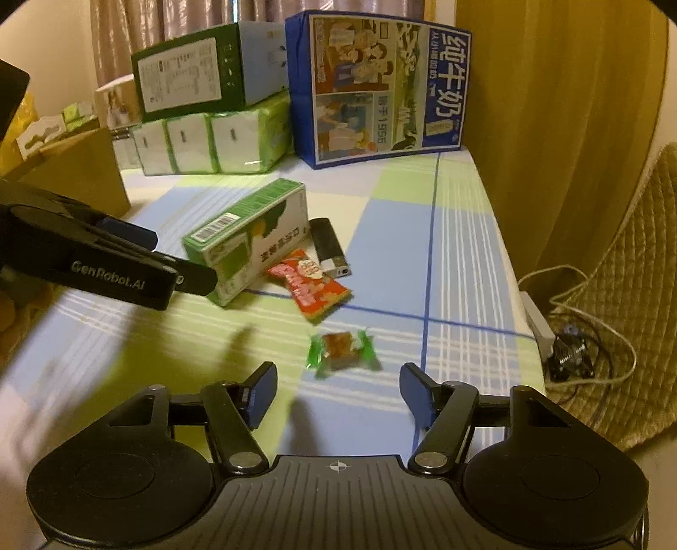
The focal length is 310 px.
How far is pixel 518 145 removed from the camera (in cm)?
50.1

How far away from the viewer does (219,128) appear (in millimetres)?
373

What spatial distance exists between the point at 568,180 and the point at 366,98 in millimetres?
478

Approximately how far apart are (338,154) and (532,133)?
1.315 feet

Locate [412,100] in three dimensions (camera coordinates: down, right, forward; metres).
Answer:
(-0.287, 0.111, 0.402)

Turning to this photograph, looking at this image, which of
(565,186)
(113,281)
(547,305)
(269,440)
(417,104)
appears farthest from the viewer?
(547,305)

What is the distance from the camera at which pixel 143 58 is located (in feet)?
0.997

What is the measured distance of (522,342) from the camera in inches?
8.23

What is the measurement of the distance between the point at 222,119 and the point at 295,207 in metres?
0.221

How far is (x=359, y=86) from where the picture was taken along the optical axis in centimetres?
36.0

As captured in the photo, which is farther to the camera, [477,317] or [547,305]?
[547,305]

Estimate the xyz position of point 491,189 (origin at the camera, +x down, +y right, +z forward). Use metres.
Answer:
(-0.214, 0.320, 0.580)

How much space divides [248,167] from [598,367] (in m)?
0.767

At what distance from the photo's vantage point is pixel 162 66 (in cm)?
31.4

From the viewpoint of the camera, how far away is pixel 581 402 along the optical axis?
47.8cm

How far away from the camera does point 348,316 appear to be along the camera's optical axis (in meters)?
0.232

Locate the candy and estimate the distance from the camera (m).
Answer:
[342, 347], 0.197 m

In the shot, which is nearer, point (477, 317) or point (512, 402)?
point (512, 402)
